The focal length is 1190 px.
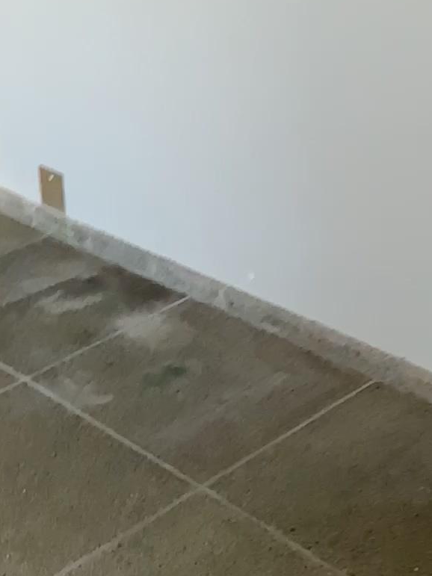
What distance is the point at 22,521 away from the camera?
267 centimetres

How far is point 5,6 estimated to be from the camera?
12.3 feet

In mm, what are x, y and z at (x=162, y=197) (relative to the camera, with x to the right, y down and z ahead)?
(-158, -267, 3510)

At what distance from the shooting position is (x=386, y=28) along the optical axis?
2709 mm

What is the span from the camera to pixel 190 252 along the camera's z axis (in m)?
3.50

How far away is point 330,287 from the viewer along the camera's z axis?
124 inches

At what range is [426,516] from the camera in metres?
2.62

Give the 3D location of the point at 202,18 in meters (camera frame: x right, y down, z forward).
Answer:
(-0.04, -0.70, 3.13)

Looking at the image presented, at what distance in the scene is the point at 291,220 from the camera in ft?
10.4

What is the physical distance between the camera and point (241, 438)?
291cm

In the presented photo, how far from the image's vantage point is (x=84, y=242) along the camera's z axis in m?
3.86
